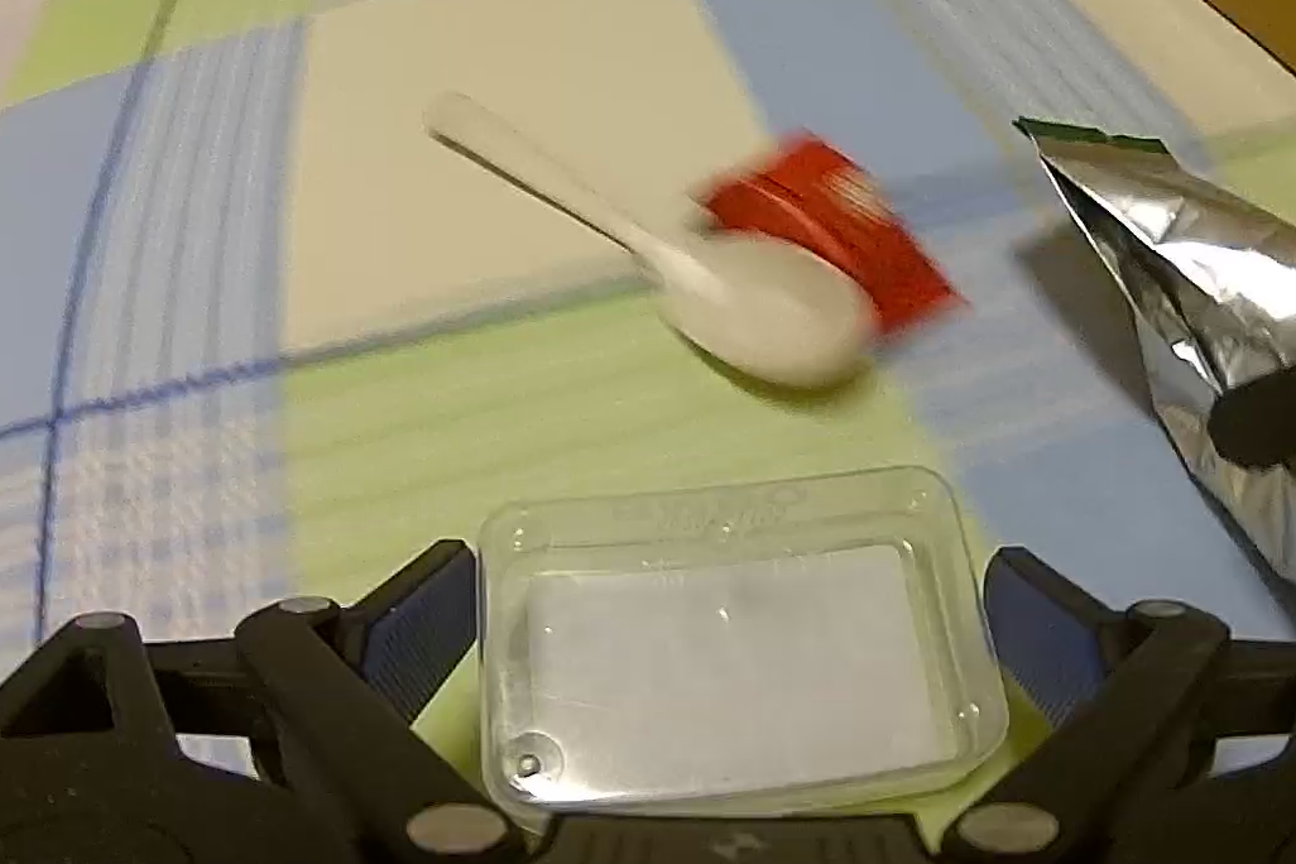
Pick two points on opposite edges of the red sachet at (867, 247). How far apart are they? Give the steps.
Real size ~ 6.2 cm
Endpoints: (753, 170), (951, 305)
Size in pixels = sqrt((951 - 753)**2 + (305 - 170)**2) = 240 px
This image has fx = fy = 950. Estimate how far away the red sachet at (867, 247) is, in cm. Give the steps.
Depth = focal length * real size / size in pixels = 950 * 6.2 / 240 = 24.5 cm
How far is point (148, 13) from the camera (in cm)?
33.0
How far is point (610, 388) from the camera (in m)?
0.221
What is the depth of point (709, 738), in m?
0.154
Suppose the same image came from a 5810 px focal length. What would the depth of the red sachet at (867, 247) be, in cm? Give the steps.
Depth = focal length * real size / size in pixels = 5810 * 6.2 / 240 = 150.1 cm
